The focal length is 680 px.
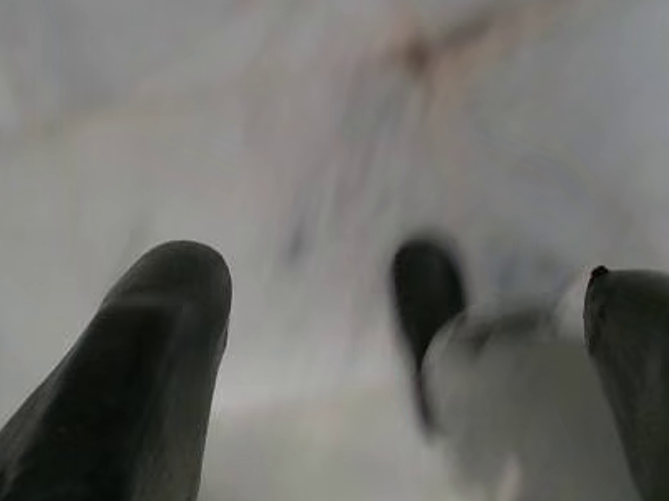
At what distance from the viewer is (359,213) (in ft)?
2.15

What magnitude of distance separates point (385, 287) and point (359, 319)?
4.1cm

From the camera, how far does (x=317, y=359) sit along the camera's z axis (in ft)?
2.20

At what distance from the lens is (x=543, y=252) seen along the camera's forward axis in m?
0.64

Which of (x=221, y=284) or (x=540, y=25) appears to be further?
(x=540, y=25)

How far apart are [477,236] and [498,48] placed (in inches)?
7.15

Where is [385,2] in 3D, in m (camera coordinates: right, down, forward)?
(0.049, -0.240, 0.632)

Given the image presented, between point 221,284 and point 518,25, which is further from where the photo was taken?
point 518,25

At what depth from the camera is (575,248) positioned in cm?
64.1

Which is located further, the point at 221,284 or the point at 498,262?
the point at 498,262

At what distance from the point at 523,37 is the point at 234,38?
0.918 ft

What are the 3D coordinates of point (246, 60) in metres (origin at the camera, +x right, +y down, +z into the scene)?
(-0.087, -0.187, 0.648)

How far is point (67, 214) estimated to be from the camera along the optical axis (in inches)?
26.86

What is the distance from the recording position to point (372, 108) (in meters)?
0.64

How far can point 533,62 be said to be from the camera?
62.7 cm

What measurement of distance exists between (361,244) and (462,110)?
16.3cm

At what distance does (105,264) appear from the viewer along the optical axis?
26.82 inches

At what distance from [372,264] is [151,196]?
0.23m

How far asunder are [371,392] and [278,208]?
203 millimetres

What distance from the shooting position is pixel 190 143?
0.66 meters

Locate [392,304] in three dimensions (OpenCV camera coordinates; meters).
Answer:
(0.057, 0.052, 0.659)
